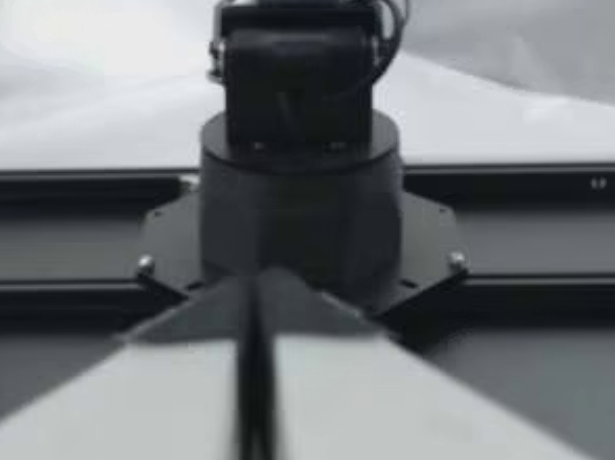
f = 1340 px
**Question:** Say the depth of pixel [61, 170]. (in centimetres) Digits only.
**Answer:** 90.9

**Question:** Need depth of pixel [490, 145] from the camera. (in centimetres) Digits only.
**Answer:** 100.7

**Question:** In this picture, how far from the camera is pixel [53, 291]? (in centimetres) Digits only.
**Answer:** 73.9

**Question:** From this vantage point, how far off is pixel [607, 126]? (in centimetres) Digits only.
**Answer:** 103.9

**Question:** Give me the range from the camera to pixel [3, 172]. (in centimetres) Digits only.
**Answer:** 91.4

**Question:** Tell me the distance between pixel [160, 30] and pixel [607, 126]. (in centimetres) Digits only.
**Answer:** 34.9

